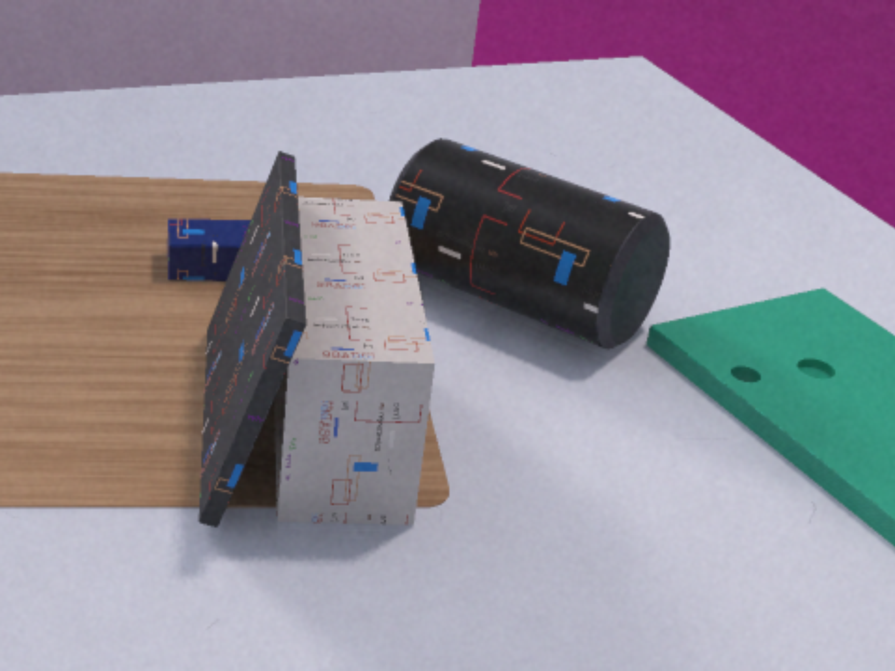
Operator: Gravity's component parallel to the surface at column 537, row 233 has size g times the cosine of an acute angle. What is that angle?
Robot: 37°
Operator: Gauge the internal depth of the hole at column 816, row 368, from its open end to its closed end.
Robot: 0.4 cm
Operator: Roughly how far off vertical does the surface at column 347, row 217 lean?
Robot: 90°
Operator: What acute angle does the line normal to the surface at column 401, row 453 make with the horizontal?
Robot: 0°
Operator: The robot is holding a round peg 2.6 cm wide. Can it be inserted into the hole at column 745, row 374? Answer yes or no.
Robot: no
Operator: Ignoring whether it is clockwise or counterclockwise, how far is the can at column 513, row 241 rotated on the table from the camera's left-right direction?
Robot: 32°
